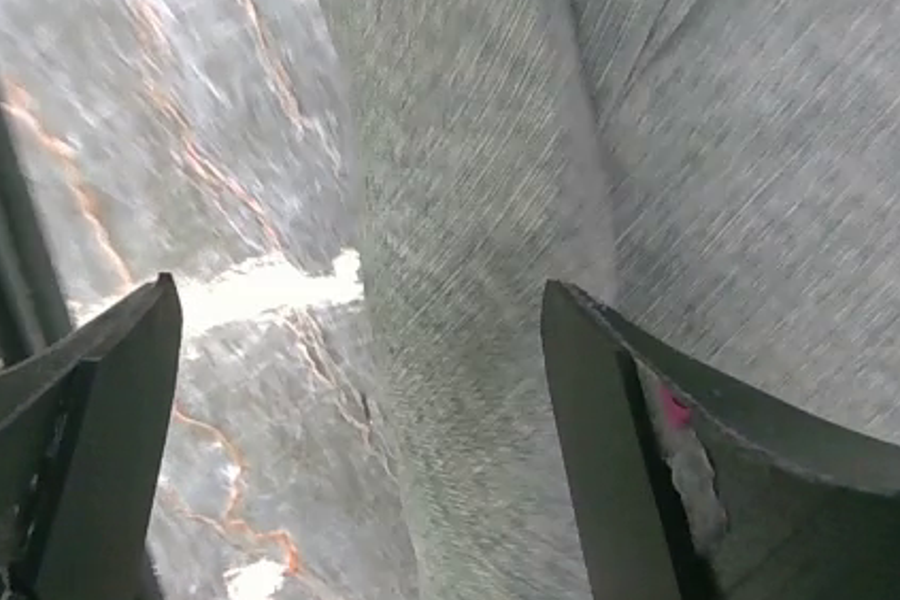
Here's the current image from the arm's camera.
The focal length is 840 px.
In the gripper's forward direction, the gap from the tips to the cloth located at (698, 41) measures 71 millimeters.
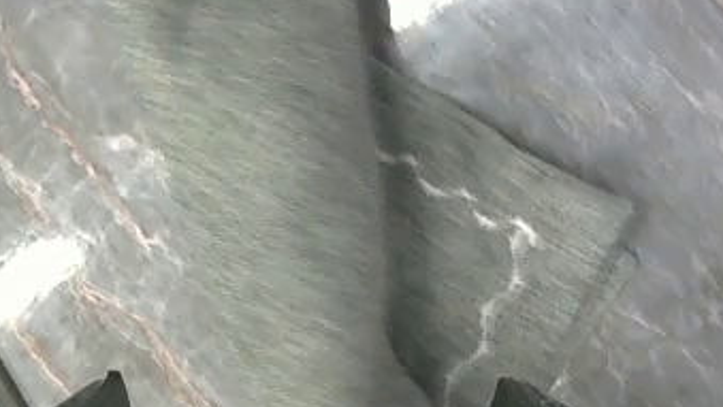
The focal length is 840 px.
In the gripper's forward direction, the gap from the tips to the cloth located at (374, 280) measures 56 millimeters.
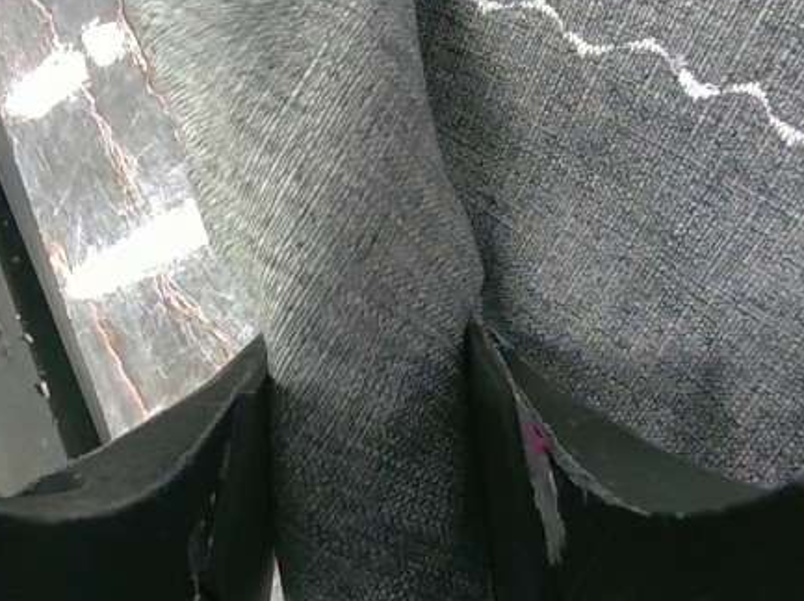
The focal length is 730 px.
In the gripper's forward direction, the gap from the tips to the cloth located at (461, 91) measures 38 millimeters.
